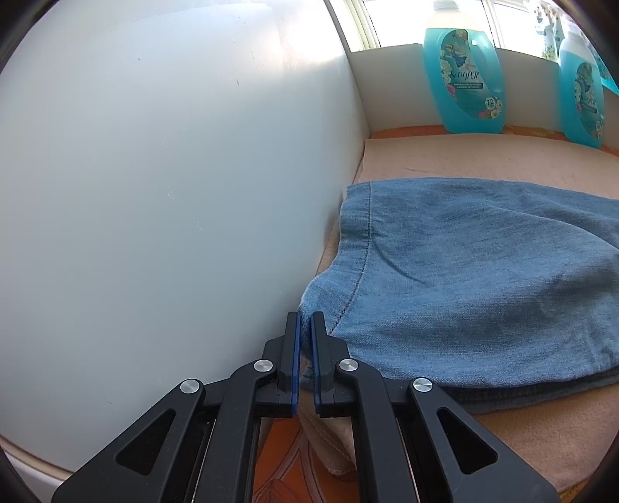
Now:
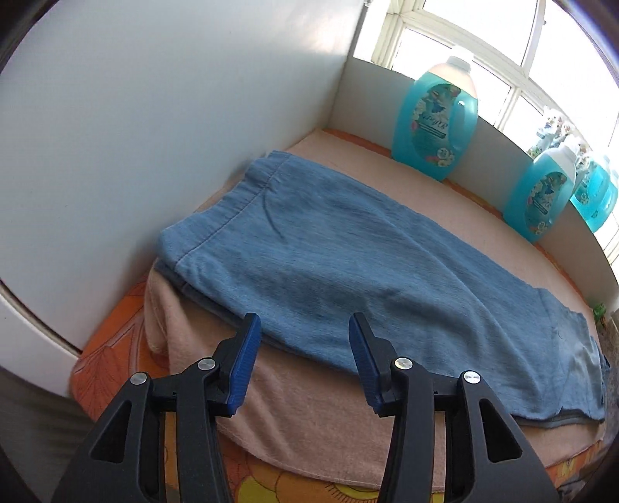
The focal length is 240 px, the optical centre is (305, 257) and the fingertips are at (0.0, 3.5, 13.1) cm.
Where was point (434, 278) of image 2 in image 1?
[572, 243]
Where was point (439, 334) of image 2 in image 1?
[593, 302]
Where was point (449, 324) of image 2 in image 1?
[596, 286]
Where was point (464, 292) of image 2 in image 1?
[597, 242]
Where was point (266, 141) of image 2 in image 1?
[337, 180]
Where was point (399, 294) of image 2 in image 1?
[562, 278]
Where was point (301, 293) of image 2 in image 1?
[481, 328]
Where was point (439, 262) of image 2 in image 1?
[565, 224]
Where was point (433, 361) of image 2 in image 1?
[596, 335]
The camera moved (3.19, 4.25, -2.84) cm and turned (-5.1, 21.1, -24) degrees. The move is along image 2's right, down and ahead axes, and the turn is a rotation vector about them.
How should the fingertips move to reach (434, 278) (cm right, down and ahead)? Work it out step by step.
Match in image 1: (572, 243)
Lens distortion: too large to triangulate
Depth by eye ≈ 20.4 cm
Right of the camera ≈ 12.3 cm
Down from the camera ≈ 2.0 cm
From the fingertips = (right, down, depth) - fingertips = (12.3, 2.0, 20.4) - (0.0, 3.5, 13.1) = (12.3, -1.5, 7.3) cm
If I closed now, would that point be between the fingertips? no
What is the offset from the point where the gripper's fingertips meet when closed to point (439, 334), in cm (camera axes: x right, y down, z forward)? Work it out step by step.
Match in image 1: (593, 302)
Lens distortion: too large to triangulate
Depth by eye ≈ 16.4 cm
Right of the camera ≈ 10.8 cm
Down from the camera ≈ 6.2 cm
From the fingertips = (right, down, depth) - fingertips = (10.8, 6.2, 16.4) - (0.0, 3.5, 13.1) = (10.8, 2.7, 3.3) cm
If I closed now, would that point be between the fingertips? no
